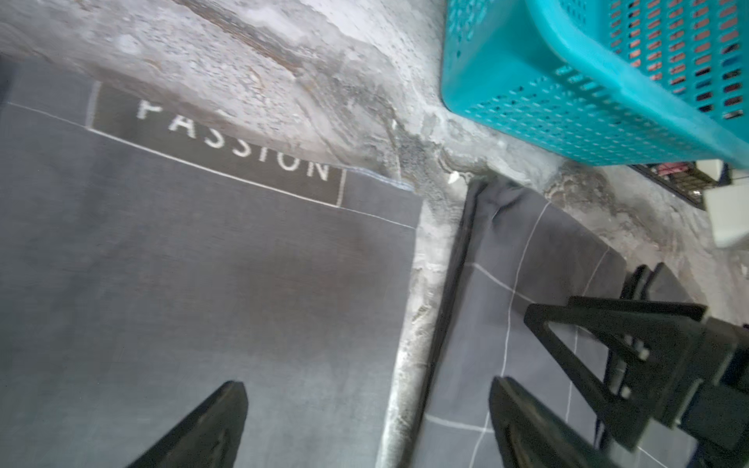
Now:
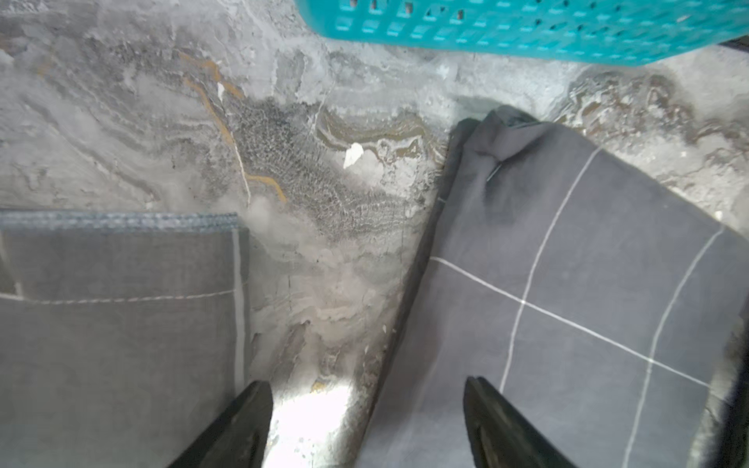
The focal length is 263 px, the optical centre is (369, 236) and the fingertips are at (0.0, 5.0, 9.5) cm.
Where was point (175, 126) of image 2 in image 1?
[369, 137]
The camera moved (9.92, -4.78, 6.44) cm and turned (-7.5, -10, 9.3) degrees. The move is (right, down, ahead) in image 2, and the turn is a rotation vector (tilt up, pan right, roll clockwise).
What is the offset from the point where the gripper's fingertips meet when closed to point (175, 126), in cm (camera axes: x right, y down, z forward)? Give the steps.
Same point in image 1: (369, 137)
Lens distortion: small
Corrected for the turn = (369, 137) rotated by (7.5, 10, -9.3) degrees = (396, 92)
Shift in x = 396 - 175 = 221 px
Pixels from centre = 396 - 369 = 27 px
Depth = (focal length · move right - pixels from centre · move ahead) / shift = (263 · 9.92 - 27 · 6.44) / 221 = (2608.96 - 173.88) / 221 = 2435.08 / 221 = 11.0 cm
Right of the camera ≈ -8.1 cm
Down from the camera ≈ -4.4 cm
From the fingertips = (right, down, depth) - fingertips = (-8.1, -4.4, 11.0) - (0.0, 5.0, 9.5) = (-8.1, -9.4, 1.5) cm
Would the fingertips close on that exact spot? no
